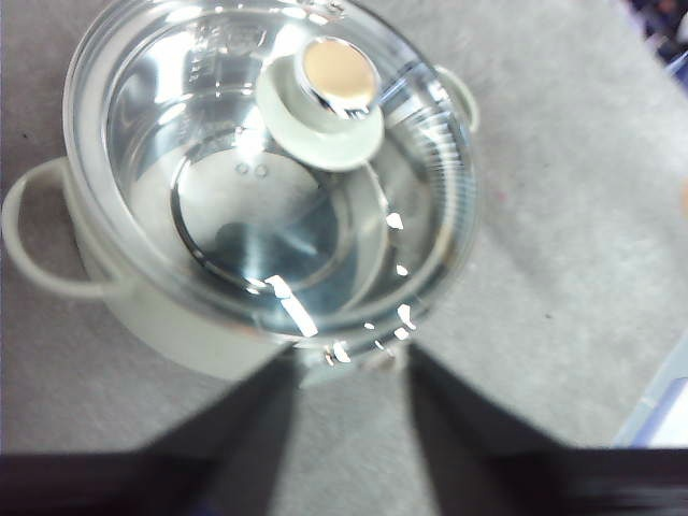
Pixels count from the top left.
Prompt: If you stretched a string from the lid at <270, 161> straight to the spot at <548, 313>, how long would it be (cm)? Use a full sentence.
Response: A straight line from the lid at <270, 161> to the spot at <548, 313> would be 31.0 centimetres long.

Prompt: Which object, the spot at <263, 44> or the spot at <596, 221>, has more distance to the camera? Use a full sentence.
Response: From the camera's viewpoint, the farther of the spot at <263, 44> and the spot at <596, 221> is the spot at <596, 221>.

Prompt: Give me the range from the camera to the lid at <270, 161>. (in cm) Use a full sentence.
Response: Measured from the camera, the lid at <270, 161> is 39.9 centimetres away.

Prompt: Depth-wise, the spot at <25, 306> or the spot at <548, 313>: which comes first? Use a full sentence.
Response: Comparing the spot at <25, 306> with the spot at <548, 313>, the nearer to the camera is the spot at <25, 306>.

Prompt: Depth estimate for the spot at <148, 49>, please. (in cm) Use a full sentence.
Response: Looking through the camera, the spot at <148, 49> is about 27.8 centimetres away.

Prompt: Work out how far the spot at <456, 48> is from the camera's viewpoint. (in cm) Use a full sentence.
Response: From the lens, the spot at <456, 48> is about 58.0 centimetres away.

